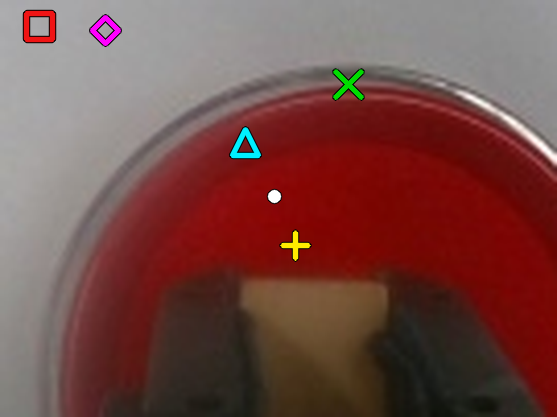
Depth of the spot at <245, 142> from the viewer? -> About 4.4 inches.
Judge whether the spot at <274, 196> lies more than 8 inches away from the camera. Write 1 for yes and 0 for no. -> 0
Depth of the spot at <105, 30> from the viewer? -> About 4.9 inches.
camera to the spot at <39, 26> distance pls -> About 4.8 inches.
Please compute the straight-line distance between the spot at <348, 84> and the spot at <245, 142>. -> About 0.6 inches.
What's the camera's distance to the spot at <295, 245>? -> About 4.2 inches.
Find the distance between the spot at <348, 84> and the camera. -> About 4.5 inches.
